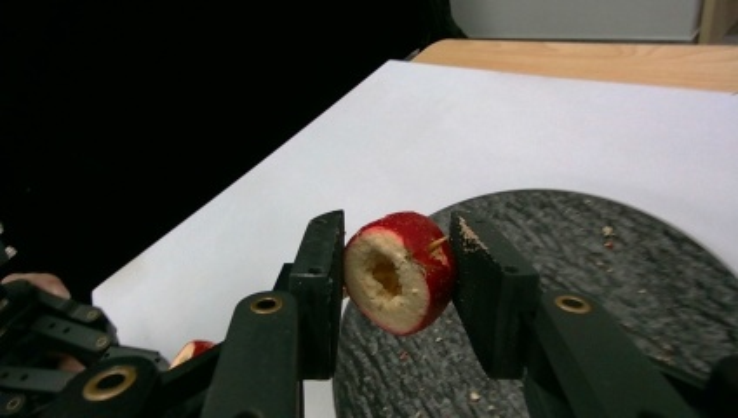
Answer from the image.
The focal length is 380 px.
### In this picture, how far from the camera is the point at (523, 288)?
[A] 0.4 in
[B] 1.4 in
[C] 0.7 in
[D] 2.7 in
D

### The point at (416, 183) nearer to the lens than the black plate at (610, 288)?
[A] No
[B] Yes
A

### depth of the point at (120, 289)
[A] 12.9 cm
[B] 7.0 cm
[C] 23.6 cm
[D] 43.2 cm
D

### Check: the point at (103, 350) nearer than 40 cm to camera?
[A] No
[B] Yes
B

